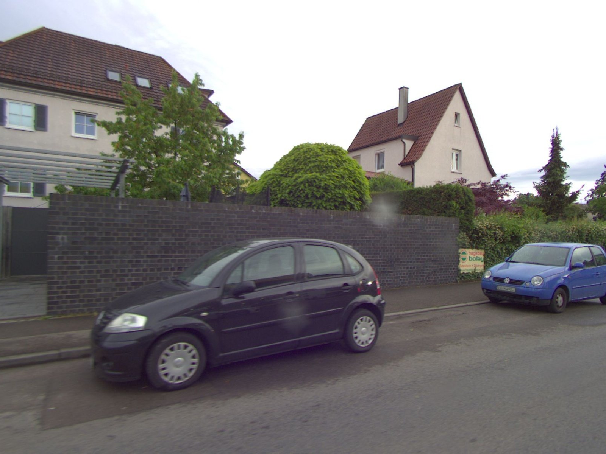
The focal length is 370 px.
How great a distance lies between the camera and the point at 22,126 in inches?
652

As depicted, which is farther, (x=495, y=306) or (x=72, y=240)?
(x=495, y=306)

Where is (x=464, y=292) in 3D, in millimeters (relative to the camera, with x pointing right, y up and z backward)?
(4142, -1602, -9500)

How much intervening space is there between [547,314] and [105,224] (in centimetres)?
856

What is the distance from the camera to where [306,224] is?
8723 mm

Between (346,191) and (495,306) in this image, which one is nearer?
(495,306)

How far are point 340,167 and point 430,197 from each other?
3.57 meters

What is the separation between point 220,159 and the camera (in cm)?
1579

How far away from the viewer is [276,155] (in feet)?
37.3

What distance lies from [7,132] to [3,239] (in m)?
8.70

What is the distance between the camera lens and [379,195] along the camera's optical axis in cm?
1385

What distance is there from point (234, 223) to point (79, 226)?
2775 millimetres

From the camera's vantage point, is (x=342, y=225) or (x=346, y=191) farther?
(x=346, y=191)

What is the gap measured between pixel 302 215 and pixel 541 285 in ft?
17.4

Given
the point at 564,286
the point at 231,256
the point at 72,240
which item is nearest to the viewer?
the point at 231,256

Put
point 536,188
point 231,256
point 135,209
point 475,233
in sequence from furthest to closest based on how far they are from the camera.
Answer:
point 536,188 > point 475,233 > point 135,209 > point 231,256

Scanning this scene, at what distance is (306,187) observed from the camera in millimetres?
9930

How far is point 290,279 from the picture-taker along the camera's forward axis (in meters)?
4.59

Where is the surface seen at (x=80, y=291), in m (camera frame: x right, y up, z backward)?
(-3.84, -1.07, -6.47)

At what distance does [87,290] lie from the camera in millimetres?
6502

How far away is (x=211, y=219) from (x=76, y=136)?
45.8ft

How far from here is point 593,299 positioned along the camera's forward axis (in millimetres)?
8840

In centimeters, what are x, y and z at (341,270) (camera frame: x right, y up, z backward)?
(53, -57, -507)
